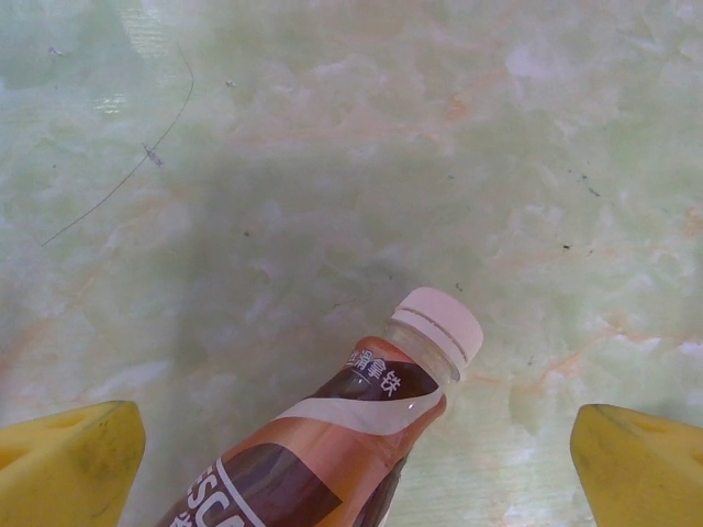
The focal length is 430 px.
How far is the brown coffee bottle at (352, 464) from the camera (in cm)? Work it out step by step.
Real size ≈ 4.1 cm
Endpoints: (299, 402), (389, 506)
Apparent size = √((389 − 299)² + (506 − 402)²) = 138 px
Depth = focal length × real size / apparent size = 430 × 4.1 / 138 = 12.8 cm
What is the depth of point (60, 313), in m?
0.16
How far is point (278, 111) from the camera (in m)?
0.19
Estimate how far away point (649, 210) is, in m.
0.20
